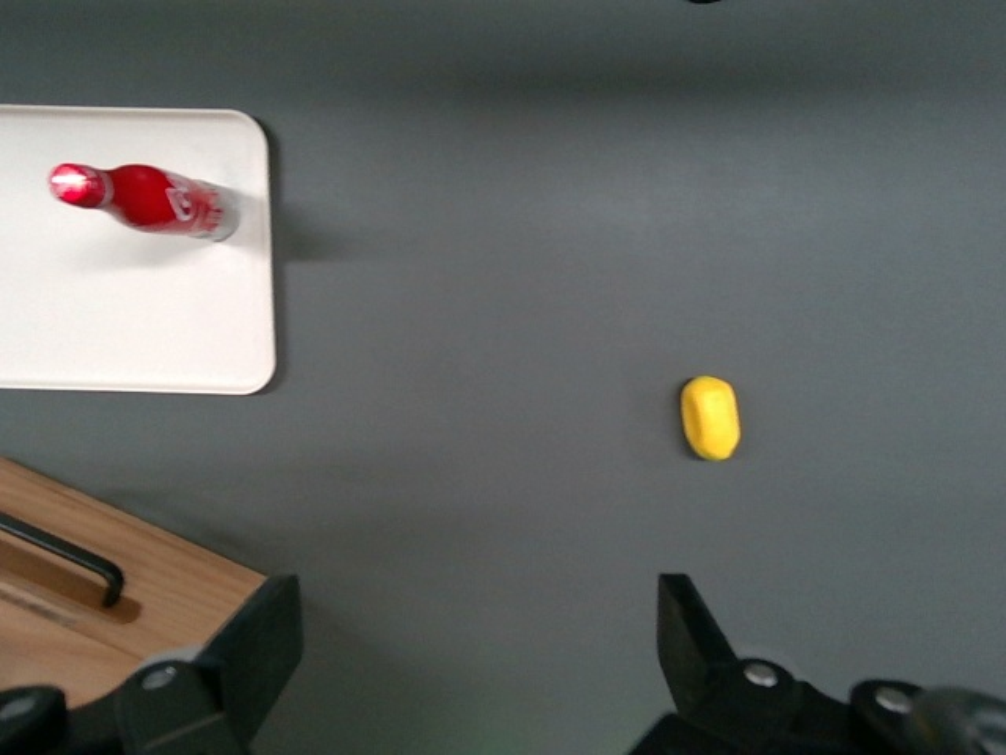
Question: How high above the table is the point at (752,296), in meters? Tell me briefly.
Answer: It's 0.000 m up.

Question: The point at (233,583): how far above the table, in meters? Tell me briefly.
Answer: Its height is 0.033 m.

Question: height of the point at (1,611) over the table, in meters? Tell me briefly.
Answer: Its height is 0.178 m.

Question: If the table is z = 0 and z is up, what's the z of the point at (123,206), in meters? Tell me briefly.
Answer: It's 0.150 m up.

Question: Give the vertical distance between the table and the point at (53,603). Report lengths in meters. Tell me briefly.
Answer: Its height is 0.156 m.

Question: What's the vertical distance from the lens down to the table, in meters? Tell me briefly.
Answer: The camera is at 0.593 m.

